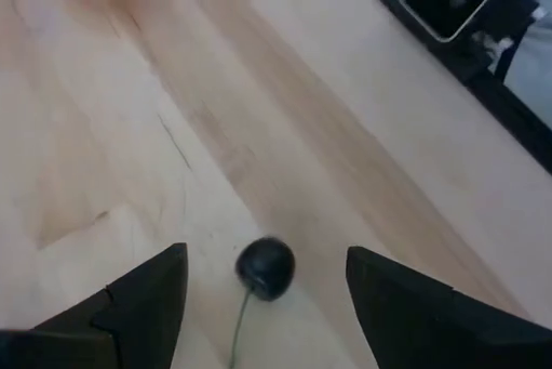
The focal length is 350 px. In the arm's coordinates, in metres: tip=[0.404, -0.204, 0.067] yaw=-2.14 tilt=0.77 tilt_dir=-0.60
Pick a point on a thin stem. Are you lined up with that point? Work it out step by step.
Thin stem: at (240, 319)
Where the gripper would land if lowered straight down: (260, 277)
Error right in the image ≈ -0.008 m
Error up in the image ≈ -0.013 m
Image right, in the arm's axes = (cos(yaw), sin(yaw)) = (cos(-2.14), sin(-2.14)) = (-0.539, -0.842)
Image up, in the arm's axes = (-sin(yaw), cos(yaw)) = (0.842, -0.539)
Move = error right × image right + error up × image up = -0.008 × (-0.539, -0.842) + (-0.013) × (0.842, -0.539) = (-0.007, 0.014) m
New position = tip + move = (0.404, -0.204) + (-0.007, 0.014) = (0.397, -0.190) m
Length of the move = √((-0.007)² + 0.014²) = 0.016 m
Lined up (within 0.02 m)? 0.016 < 0.02, so yes
